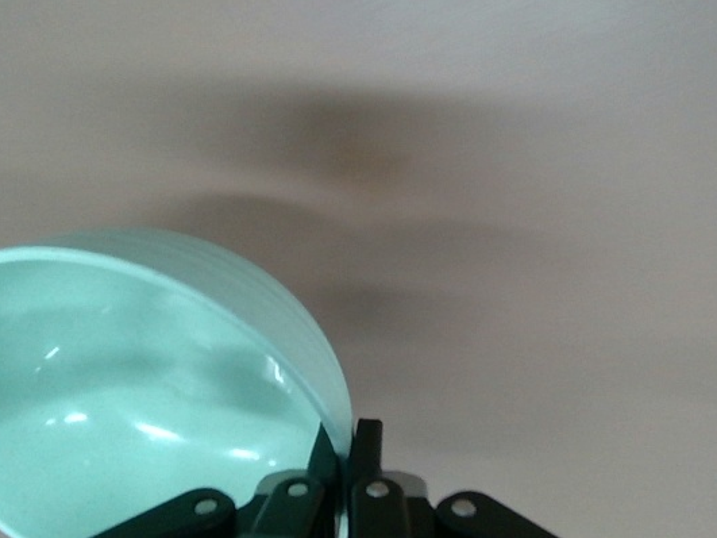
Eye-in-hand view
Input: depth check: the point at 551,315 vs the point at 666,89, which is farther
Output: the point at 551,315
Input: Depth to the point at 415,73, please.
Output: 21.5 cm
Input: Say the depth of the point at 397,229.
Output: 24.4 cm
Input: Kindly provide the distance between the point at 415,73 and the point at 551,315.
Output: 13.2 cm
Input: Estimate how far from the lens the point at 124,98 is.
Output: 23.3 cm
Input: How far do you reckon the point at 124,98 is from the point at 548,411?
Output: 25.9 cm
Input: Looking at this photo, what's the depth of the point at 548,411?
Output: 27.6 cm
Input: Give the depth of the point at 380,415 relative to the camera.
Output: 29.0 cm
